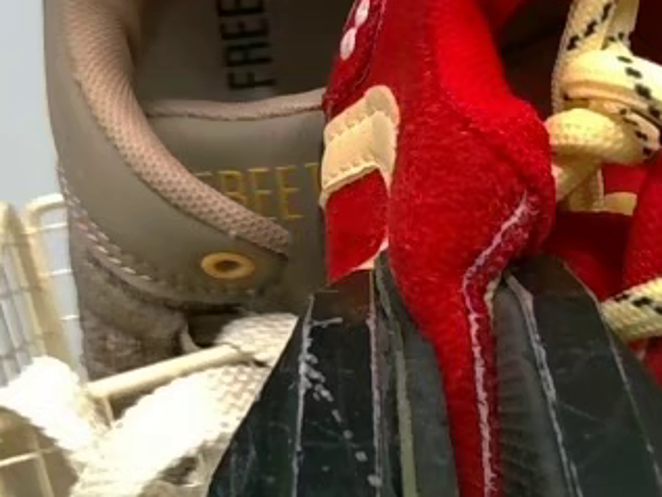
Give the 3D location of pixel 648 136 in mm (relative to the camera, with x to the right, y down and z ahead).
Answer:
(33, -12, 85)

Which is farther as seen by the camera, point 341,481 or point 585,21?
point 585,21

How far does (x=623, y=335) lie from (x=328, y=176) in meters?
0.048

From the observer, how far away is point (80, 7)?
5.10 inches

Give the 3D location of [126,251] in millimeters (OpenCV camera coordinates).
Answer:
(-33, 0, 136)

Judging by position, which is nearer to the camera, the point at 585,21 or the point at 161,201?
the point at 585,21

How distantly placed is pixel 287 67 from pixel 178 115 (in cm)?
2.6

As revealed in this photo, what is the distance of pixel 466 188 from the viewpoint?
0.259 ft

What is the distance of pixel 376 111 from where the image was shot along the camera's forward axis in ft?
0.326

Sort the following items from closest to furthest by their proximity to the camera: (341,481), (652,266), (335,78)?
1. (341,481)
2. (652,266)
3. (335,78)

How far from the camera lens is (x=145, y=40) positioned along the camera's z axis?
0.146 metres

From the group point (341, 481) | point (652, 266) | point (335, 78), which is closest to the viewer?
point (341, 481)

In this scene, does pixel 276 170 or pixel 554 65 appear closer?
pixel 554 65

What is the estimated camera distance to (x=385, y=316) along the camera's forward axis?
7.8cm

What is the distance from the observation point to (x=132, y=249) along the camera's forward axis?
135 mm

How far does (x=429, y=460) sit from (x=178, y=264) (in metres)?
0.079

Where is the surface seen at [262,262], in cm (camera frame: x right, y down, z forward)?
(-1.1, 0.2, 13.4)

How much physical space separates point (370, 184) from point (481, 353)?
0.108ft

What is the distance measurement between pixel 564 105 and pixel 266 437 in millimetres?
50

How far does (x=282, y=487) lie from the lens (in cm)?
6.2

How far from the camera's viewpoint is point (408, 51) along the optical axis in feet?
0.299

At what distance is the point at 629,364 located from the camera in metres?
0.069
